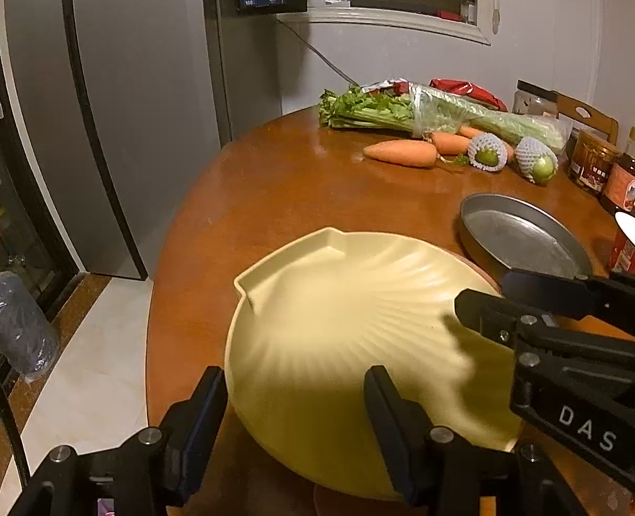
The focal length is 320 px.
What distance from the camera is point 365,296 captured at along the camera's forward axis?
17.1 centimetres

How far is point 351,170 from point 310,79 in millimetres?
1154

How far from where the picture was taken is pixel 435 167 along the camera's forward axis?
0.376 m

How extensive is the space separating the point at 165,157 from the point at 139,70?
291mm

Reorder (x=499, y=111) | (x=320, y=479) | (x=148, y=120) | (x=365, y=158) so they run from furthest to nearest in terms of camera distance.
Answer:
(x=148, y=120) → (x=499, y=111) → (x=365, y=158) → (x=320, y=479)

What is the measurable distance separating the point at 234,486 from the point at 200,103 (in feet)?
2.842

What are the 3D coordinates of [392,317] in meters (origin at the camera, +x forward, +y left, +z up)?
(0.162, -0.039, -0.030)

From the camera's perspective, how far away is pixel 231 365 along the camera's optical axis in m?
0.117

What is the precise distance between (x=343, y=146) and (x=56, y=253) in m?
1.548

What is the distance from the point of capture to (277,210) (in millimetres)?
283

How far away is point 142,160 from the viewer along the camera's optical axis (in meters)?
0.881

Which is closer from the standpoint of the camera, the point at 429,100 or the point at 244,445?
the point at 244,445

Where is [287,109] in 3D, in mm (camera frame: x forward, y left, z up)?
(1370, 129, 695)

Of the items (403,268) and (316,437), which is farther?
(403,268)

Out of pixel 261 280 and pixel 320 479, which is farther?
pixel 261 280

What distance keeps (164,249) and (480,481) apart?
0.254 metres

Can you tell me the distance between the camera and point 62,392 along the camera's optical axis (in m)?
0.831

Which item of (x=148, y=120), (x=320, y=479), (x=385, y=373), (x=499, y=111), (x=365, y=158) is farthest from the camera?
(x=148, y=120)

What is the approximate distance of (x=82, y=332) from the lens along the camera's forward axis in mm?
1052

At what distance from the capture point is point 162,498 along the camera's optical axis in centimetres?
5.3

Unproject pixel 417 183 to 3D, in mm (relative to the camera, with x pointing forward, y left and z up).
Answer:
(336, -111, 84)

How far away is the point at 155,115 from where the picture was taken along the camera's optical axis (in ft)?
2.548

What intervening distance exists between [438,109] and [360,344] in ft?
1.334
